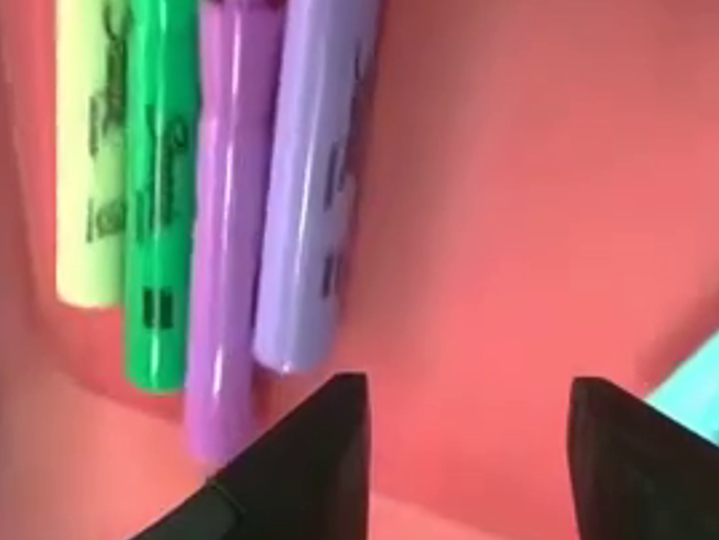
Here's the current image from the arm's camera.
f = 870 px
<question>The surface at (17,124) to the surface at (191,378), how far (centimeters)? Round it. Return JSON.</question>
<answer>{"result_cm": 8}</answer>
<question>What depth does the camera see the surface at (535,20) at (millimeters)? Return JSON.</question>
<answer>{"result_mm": 162}</answer>
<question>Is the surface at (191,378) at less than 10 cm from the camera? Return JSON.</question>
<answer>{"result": false}</answer>
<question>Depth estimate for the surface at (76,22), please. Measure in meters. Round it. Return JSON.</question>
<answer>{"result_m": 0.19}</answer>
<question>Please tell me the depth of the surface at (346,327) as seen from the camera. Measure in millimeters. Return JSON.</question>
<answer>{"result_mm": 210}</answer>
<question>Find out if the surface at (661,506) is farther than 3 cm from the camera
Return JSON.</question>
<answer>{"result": true}</answer>
